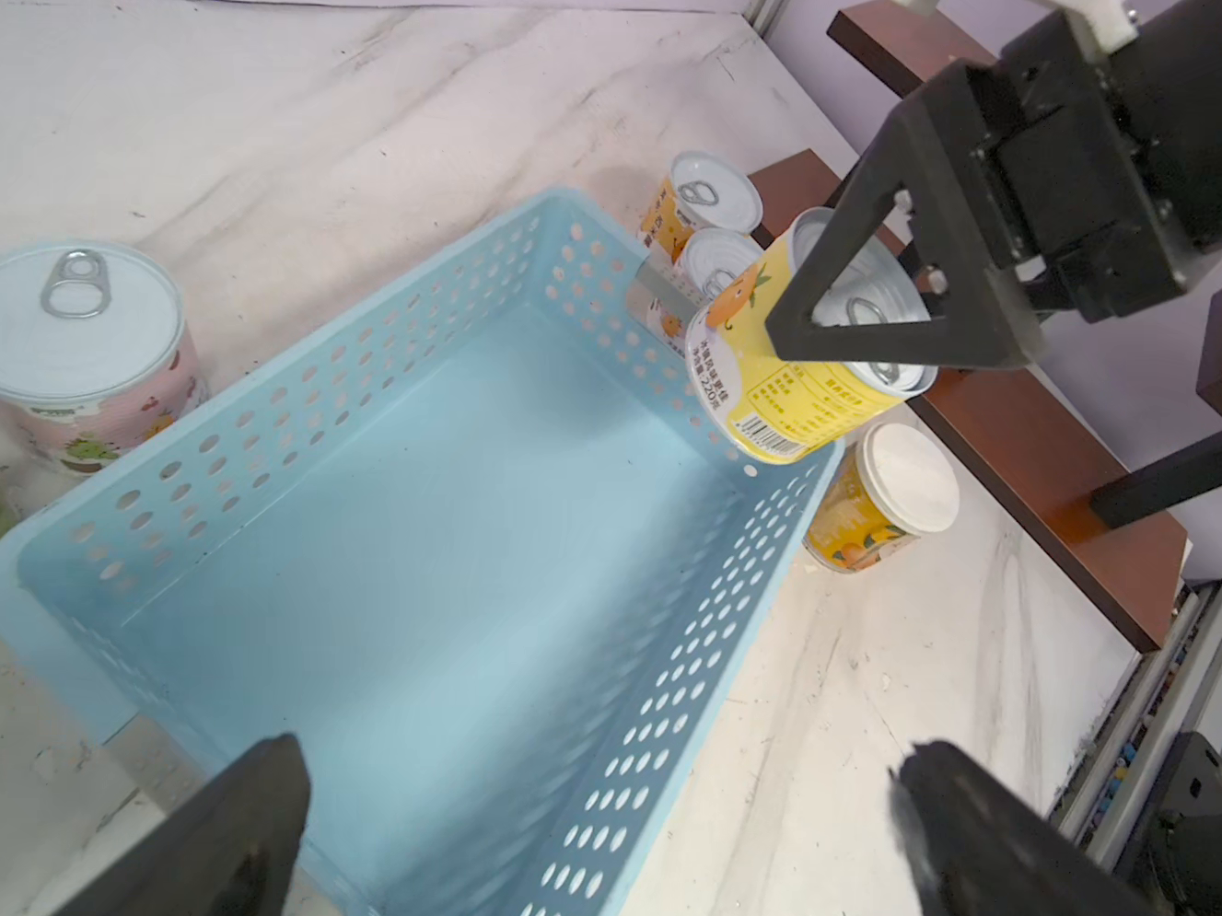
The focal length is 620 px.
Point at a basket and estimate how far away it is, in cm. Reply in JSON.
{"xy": [445, 557], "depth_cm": 30.9}
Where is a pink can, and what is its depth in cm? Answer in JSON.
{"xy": [64, 319], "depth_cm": 24.1}
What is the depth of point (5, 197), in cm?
31.6
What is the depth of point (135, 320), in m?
0.25
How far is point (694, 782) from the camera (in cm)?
30.4
